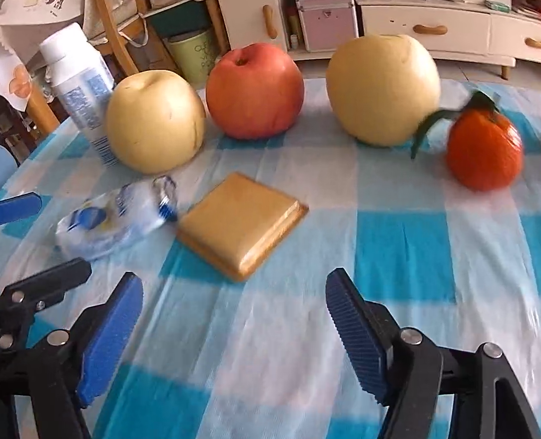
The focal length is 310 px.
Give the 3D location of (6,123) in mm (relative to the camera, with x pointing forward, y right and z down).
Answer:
(1138, -1427, -503)

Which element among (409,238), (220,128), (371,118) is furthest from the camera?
(220,128)

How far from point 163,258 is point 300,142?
0.423ft

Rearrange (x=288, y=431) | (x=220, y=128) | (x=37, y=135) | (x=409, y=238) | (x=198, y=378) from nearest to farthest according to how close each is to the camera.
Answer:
(x=288, y=431) → (x=198, y=378) → (x=409, y=238) → (x=220, y=128) → (x=37, y=135)

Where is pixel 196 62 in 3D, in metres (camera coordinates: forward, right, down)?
(1.279, -0.340, -0.746)

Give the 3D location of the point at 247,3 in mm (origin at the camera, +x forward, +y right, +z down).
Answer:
(979, -66, -841)

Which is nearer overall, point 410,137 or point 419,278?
point 419,278

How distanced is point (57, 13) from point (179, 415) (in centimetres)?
127.8

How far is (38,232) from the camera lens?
0.728ft

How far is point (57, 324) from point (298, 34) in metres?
1.271

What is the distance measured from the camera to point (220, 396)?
0.125m

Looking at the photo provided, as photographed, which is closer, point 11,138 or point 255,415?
point 255,415

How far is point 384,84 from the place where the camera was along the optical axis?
16.5 cm

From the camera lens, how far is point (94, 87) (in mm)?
203

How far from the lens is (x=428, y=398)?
2.14 inches

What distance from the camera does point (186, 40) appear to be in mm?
1184

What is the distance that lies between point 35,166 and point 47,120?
1.087 m

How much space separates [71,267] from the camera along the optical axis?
0.141 m

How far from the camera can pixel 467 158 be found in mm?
156

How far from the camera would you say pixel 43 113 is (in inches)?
40.23

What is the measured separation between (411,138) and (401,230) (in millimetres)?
74

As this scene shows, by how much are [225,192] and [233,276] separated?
0.186 feet
